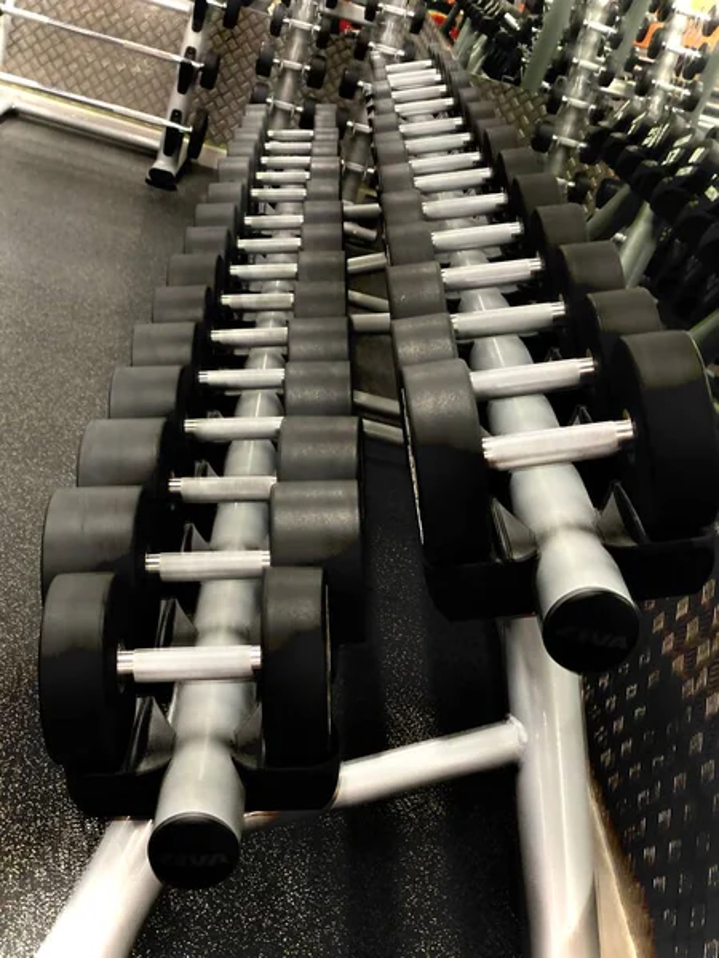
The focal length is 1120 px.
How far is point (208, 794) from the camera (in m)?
1.079
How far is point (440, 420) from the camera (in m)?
1.124
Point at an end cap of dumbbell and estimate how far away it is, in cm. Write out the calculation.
Pixel: (591, 631)
Edges: (545, 641), (638, 620)
Span in the image = √((638 - 545)² + (641 - 620)²) = 95 px
Physical span ≈ 9.1 cm
Distance = focal length · physical span / span in the image = 1120 · 9.1 / 95 = 107.3 cm
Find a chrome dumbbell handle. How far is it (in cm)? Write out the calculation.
Pixel: (190, 663)
Edges: (117, 665), (261, 661)
Span in the image = √((261 - 117)² + (665 - 661)²) = 144 px
Physical span ≈ 14.4 cm
Distance = focal length · physical span / span in the image = 1120 · 14.4 / 144 = 112.0 cm
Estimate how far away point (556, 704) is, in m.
1.521
